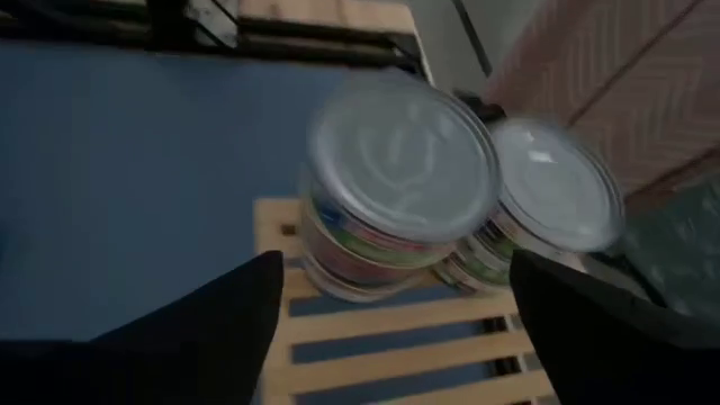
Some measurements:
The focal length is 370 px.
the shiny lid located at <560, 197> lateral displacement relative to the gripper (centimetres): 9.3 right
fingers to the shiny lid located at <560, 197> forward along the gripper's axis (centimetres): 8.4
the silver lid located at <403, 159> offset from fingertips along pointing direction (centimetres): 6.1
